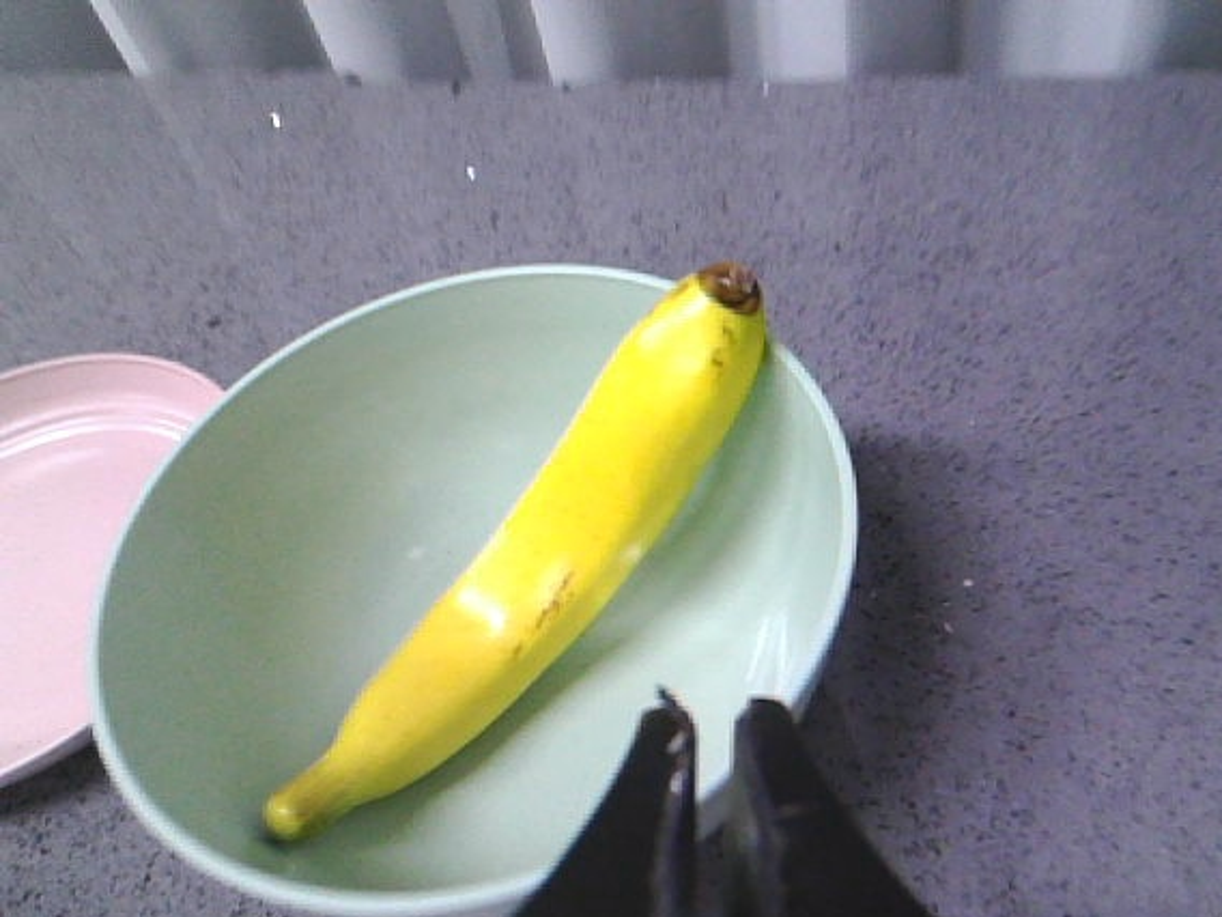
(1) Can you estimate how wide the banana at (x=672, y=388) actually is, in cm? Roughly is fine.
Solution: Around 4 cm across.
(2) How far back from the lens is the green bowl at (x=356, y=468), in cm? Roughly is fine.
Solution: I'd say 35 cm.
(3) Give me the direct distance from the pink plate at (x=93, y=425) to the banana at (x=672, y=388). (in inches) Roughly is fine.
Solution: I get 12 in.
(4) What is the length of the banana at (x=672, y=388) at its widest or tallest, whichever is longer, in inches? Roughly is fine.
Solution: Maybe 7 in.
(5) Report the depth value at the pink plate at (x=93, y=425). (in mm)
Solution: Close to 450 mm.
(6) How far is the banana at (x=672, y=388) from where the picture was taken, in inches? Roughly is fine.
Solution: Approximately 11 in.
